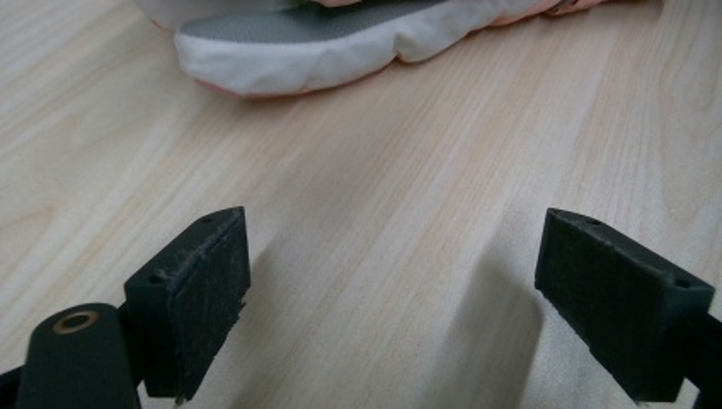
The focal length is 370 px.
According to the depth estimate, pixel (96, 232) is 10.9cm from the camera.
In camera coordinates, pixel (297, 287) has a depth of 10.4cm.
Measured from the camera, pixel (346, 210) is 11.4cm away.
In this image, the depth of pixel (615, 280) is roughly 6.8cm.
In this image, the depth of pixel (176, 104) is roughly 13.0cm.
